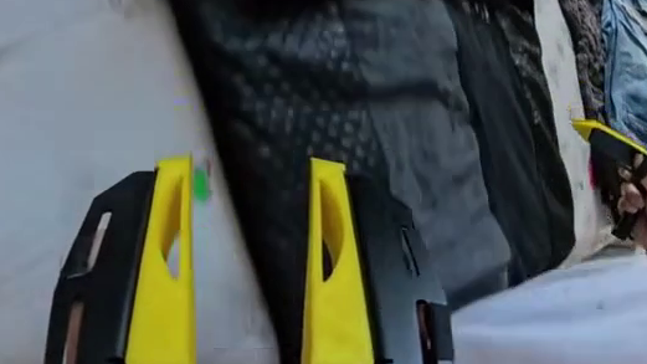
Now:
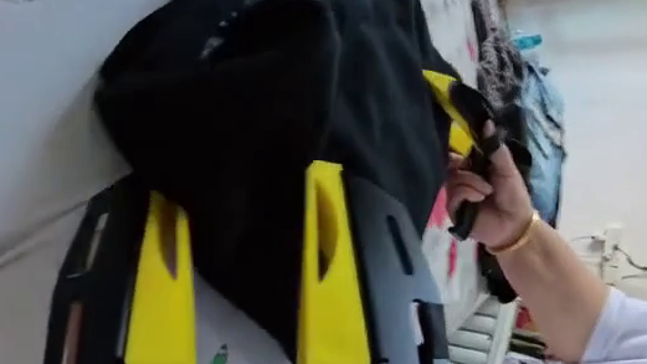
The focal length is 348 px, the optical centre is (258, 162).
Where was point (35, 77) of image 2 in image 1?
out of view
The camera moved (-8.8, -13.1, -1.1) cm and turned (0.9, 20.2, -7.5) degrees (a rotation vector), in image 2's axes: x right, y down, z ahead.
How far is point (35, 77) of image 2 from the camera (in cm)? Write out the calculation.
Match in image 1: out of view, so can't triangulate
Depth by eye ~ 13.9 cm
